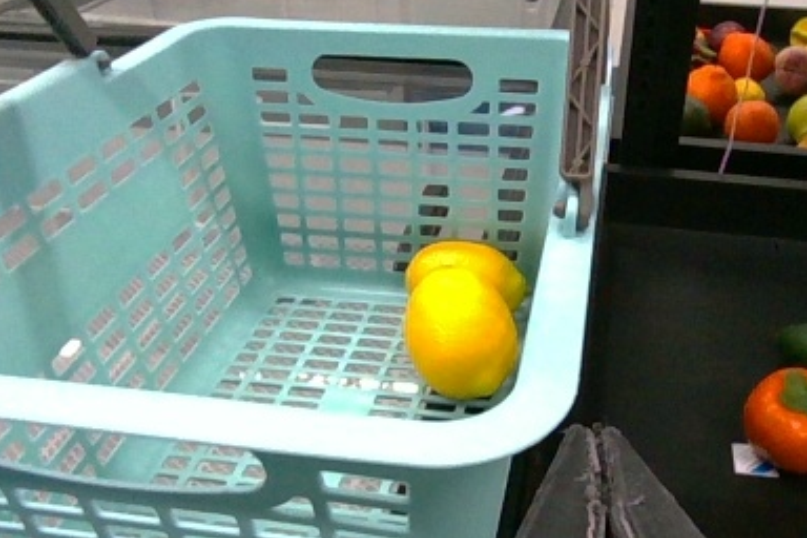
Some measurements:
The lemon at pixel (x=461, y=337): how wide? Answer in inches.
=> Around 2.4 inches, I'd say.
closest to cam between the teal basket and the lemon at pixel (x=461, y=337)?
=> The teal basket, by the look of it.
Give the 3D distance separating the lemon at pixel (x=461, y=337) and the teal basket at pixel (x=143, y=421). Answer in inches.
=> Best guess: 10.2 inches.
